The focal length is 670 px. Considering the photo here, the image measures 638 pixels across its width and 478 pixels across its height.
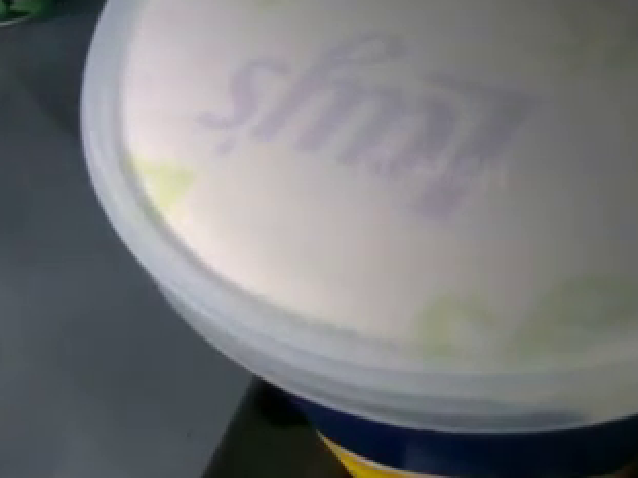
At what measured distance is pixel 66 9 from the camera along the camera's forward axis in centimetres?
42.5

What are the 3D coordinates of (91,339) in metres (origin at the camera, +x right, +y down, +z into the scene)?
(-0.091, 0.041, 0.291)

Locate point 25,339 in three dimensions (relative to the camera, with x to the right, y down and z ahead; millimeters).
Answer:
(-119, 42, 297)

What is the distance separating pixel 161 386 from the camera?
0.27m

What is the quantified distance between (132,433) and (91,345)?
0.147 ft

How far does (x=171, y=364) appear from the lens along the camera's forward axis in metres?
0.28

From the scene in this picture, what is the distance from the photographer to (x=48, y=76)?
39.3 cm

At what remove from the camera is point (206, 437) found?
10.09 inches

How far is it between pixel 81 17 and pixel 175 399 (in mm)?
258

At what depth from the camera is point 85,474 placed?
0.845 feet

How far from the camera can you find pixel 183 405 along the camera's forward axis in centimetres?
26.5

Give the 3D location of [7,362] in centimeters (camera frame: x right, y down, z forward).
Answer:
(-12.4, 5.0, 29.2)

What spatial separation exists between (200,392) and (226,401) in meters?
0.01

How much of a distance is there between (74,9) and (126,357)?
241mm

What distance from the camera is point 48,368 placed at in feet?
0.94

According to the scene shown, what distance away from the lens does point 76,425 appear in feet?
0.89
